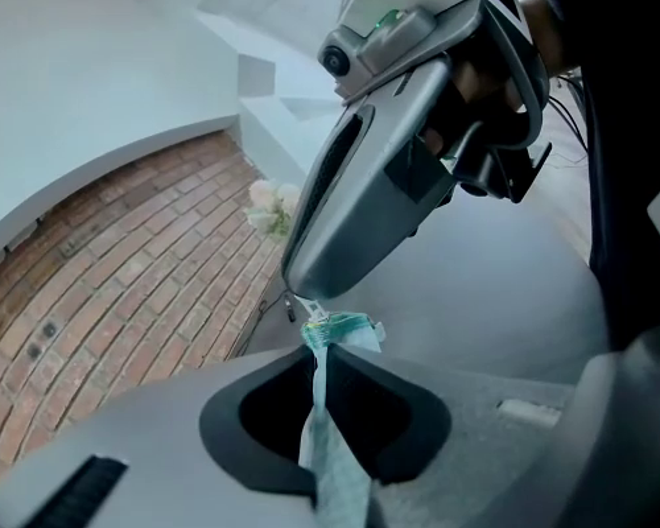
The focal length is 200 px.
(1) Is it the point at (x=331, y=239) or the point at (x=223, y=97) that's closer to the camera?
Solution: the point at (x=331, y=239)
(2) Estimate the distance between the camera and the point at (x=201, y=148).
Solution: 70.0 centimeters
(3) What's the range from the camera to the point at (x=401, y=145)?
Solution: 6.0 centimeters
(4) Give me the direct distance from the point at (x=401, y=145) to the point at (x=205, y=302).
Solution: 67.9 centimeters
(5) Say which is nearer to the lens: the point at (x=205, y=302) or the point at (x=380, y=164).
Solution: the point at (x=380, y=164)
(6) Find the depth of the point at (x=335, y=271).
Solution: 8.8 centimeters
